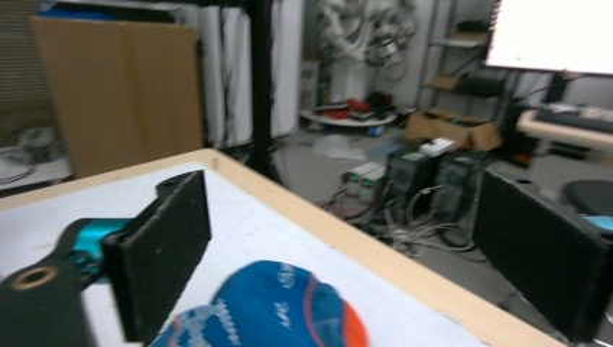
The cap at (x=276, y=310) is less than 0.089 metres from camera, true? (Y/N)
N
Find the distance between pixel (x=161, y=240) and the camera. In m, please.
0.070 metres
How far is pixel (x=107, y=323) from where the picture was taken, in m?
0.312 metres
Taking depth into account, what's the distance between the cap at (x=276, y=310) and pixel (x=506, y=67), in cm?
156.1 centimetres
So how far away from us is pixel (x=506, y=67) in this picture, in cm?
136.7 centimetres
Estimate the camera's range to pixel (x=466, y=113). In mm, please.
2927 millimetres
